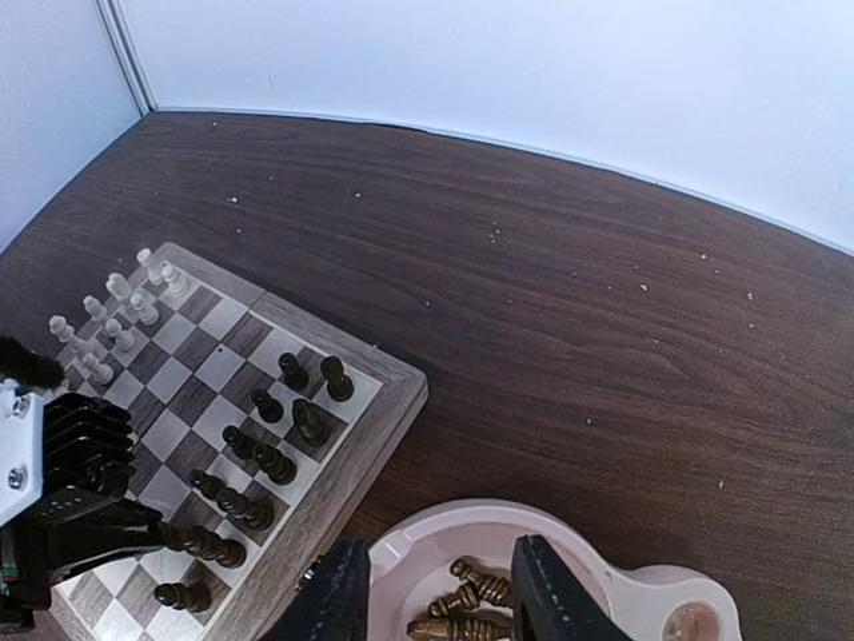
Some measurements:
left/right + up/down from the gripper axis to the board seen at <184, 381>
Left by 176 mm, then down by 68 mm
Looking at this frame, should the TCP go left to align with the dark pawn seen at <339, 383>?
Yes
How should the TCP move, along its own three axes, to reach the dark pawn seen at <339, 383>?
Left by 58 mm, then down by 55 mm, then forward by 163 mm
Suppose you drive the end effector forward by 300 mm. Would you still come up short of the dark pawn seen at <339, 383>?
No
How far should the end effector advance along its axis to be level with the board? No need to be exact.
178 mm
